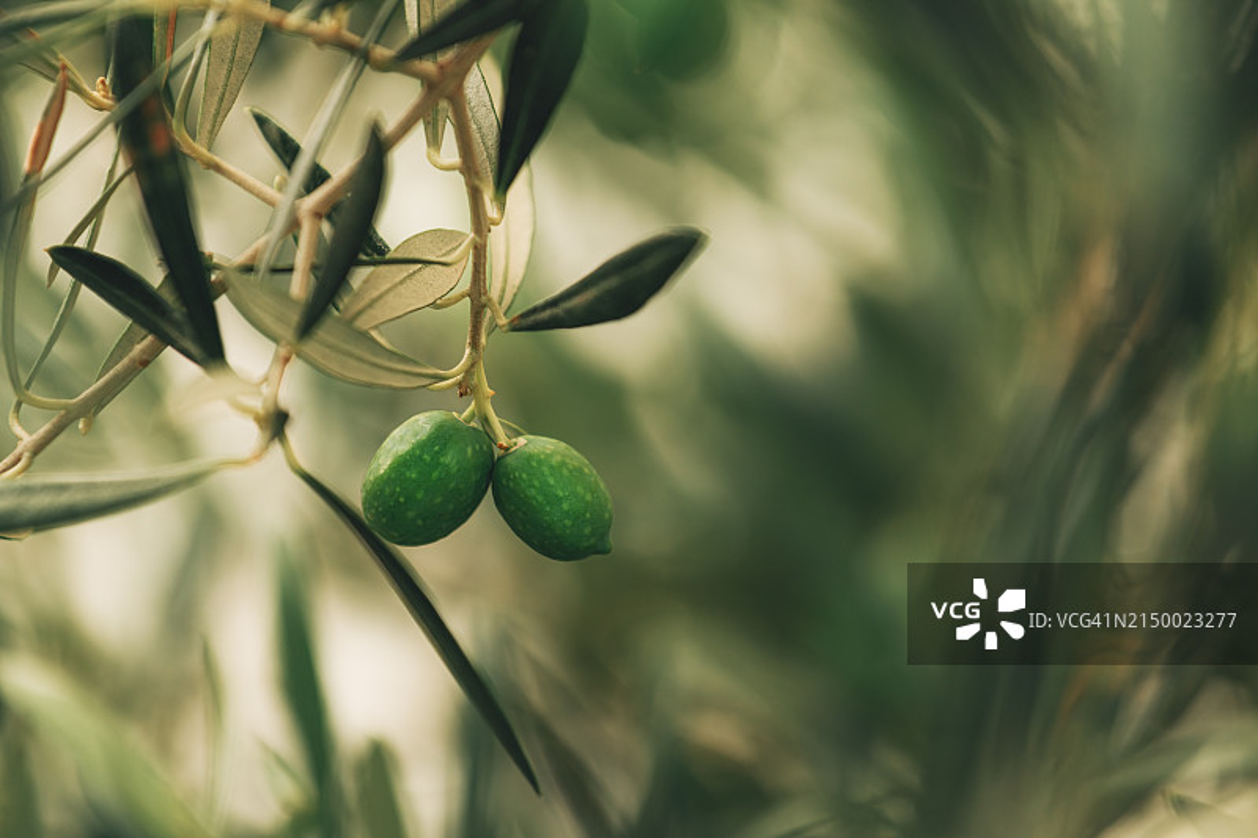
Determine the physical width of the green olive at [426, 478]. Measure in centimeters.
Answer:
1.9 cm
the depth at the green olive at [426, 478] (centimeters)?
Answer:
26.1 cm
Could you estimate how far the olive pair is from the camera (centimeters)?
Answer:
26.5 cm
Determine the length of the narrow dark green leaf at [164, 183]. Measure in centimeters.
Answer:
4.7 cm
